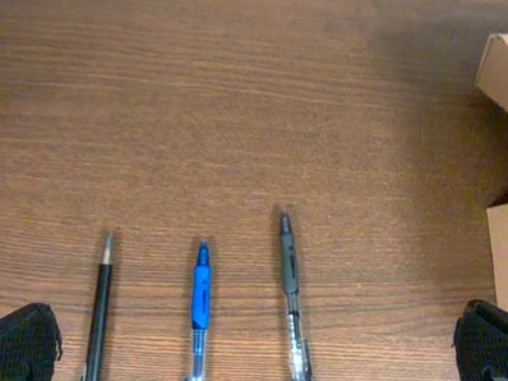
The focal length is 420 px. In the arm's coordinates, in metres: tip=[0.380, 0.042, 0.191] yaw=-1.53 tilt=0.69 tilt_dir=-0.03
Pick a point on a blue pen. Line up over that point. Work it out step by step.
Blue pen: pixel (201, 298)
Spot straight below the gripper: (243, 292)
Gap right in the picture ≈ -0.028 m
Gap up in the picture ≈ -0.003 m
Picture right, in the arm's axes = (cos(yaw), sin(yaw)) = (cos(-1.53), sin(-1.53)) = (0.041, -0.999)
Picture up, in the arm's axes = (-sin(yaw), cos(yaw)) = (0.999, 0.041)
Move = gap right · picture right + gap up · picture up = -0.028 · (0.041, -0.999) + (-0.003) · (0.999, 0.041) = (-0.004, 0.028) m
Target = tip + move = (0.380, 0.042) + (-0.004, 0.028) = (0.376, 0.070) m
Distance to move = √((-0.004)² + 0.028²) = 0.028 m
Already lined up (within 0.02 m)? 0.028 ≥ 0.02, so no
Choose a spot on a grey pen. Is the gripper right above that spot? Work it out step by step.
Grey pen: pixel (303, 380)
Spot straight below the gripper: (243, 292)
Gap right in the picture ≈ 0.041 m
Gap up in the picture ≈ -0.056 m
Picture right, in the arm's axes = (cos(yaw), sin(yaw)) = (cos(-1.53), sin(-1.53)) = (0.041, -0.999)
Picture up, in the arm's axes = (-sin(yaw), cos(yaw)) = (0.999, 0.041)
Move = gap right · picture right + gap up · picture up = 0.041 · (0.041, -0.999) + (-0.056) · (0.999, 0.041) = (-0.054, -0.043) m
Target = tip + move = (0.380, 0.042) + (-0.054, -0.043) = (0.326, -0.001) m
Distance to move = √((-0.054)² + (-0.043)²) = 0.069 m
Lined up (within 0.02 m)? 0.069 ≥ 0.02, so no
